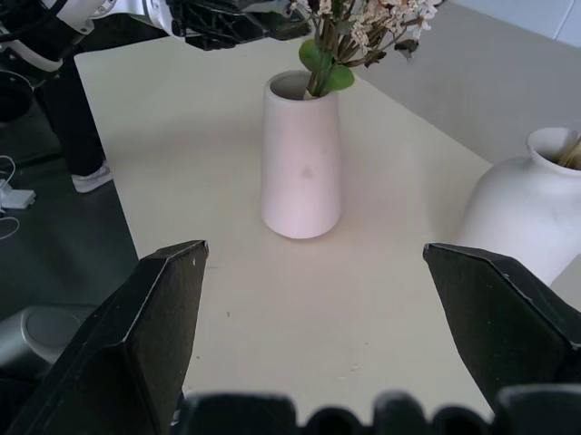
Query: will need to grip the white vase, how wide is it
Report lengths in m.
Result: 0.068 m
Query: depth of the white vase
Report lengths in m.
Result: 0.288 m
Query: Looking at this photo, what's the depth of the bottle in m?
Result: 0.221 m
